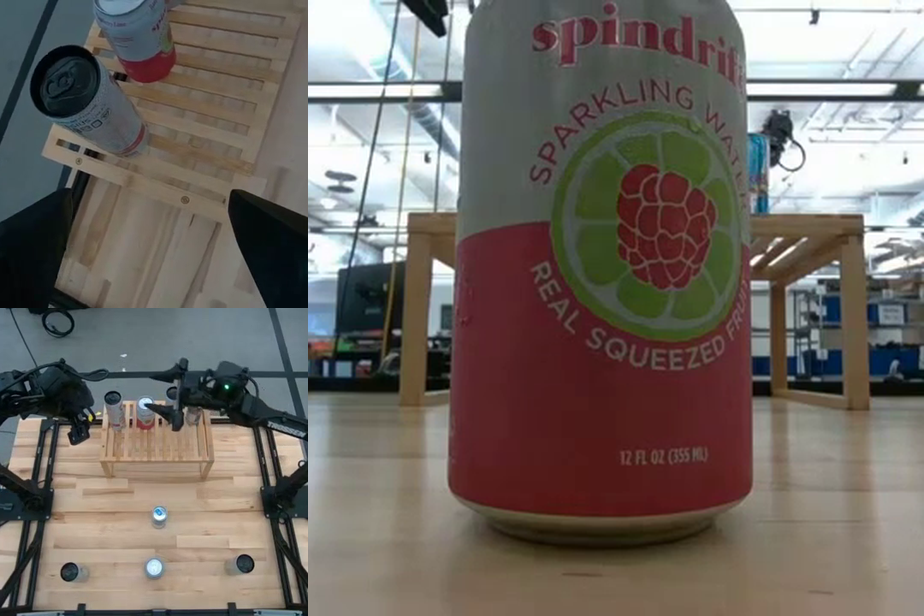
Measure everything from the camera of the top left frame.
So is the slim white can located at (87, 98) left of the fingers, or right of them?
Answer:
Going by the photo, left.
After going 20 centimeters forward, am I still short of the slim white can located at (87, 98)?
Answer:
No.
